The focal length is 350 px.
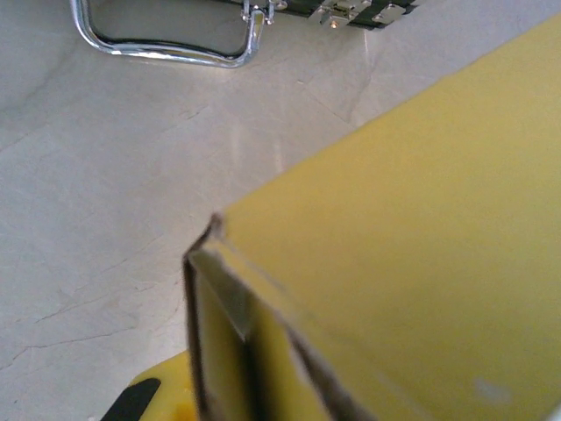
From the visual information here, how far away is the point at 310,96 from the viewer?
247mm

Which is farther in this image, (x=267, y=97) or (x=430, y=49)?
(x=430, y=49)

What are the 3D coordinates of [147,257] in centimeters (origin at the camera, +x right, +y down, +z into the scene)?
(-8.2, 2.9, 22.1)

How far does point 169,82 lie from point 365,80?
5.64 inches

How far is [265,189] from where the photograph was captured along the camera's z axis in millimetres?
236

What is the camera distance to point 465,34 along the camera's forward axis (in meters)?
0.285

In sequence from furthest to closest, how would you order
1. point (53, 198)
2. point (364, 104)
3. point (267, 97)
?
1. point (364, 104)
2. point (267, 97)
3. point (53, 198)

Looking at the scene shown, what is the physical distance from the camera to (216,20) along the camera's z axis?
0.220 metres

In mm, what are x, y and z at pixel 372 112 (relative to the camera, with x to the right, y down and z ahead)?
(75, -76, 264)

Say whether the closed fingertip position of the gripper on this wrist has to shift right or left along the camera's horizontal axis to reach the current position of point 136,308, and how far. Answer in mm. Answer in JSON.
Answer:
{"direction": "left", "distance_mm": 91}

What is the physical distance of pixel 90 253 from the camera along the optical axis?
0.691 ft

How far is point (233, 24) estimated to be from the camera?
0.734 feet

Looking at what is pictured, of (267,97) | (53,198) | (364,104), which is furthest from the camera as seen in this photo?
(364,104)

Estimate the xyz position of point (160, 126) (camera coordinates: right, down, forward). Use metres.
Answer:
(-0.072, -0.054, 0.217)

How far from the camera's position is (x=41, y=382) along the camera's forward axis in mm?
208

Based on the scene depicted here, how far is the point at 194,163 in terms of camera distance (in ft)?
0.740

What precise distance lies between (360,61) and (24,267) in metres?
0.262

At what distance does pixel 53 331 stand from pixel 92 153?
0.111 m

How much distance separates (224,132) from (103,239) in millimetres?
102

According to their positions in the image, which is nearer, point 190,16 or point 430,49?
point 190,16

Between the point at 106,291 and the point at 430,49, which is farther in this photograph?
the point at 430,49

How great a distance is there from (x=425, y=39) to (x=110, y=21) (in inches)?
9.07

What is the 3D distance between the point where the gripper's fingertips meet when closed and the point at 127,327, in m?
0.165

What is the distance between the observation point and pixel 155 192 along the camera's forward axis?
21.9 cm

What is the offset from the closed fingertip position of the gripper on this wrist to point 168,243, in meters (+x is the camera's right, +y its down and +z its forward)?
(-0.071, -0.014, 0.132)

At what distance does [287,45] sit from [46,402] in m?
0.278

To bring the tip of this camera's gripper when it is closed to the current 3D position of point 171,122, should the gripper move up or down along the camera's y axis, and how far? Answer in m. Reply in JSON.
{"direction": "up", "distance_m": 0.092}
